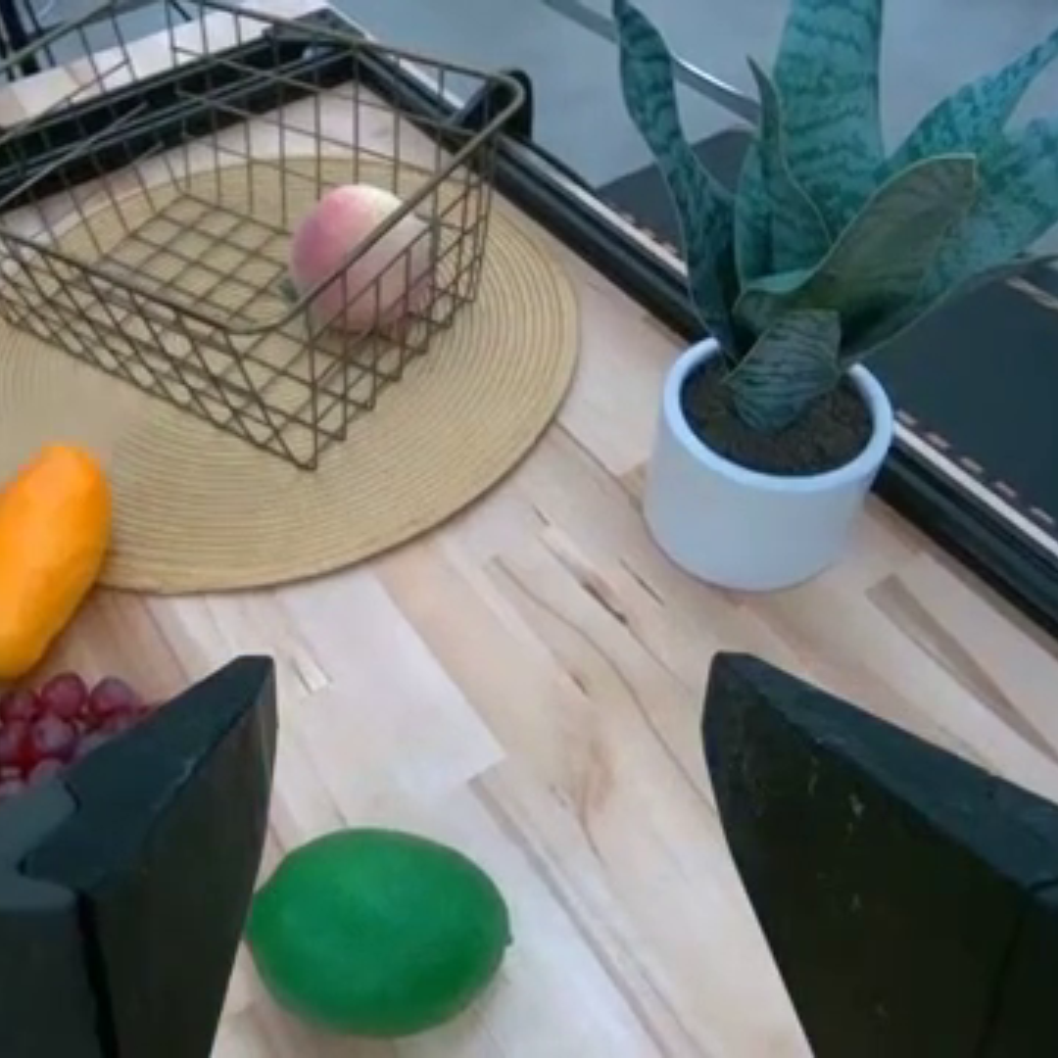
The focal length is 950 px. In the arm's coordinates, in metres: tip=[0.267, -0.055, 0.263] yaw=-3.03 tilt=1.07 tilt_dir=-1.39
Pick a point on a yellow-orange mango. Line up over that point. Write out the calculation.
Yellow-orange mango: at (22, 559)
Where the gripper would land: below the picture
Offset right in the picture ≈ -0.204 m
Offset up in the picture ≈ 0.204 m
Picture right, in the arm's axes = (cos(yaw), sin(yaw)) = (cos(-3.03), sin(-3.03)) = (-0.994, -0.111)
Picture up, in the arm's axes = (-sin(yaw), cos(yaw)) = (0.111, -0.994)
Move = offset right × picture right + offset up × picture up = -0.204 × (-0.994, -0.111) + 0.204 × (0.111, -0.994) = (0.225, -0.180) m
Goal = tip + move = (0.267, -0.055) + (0.225, -0.180) = (0.492, -0.235) m
Length of the move = √(0.225² + (-0.180)²) = 0.288 m
Already lined up (within 0.02 m)? 0.288 ≥ 0.02, so no
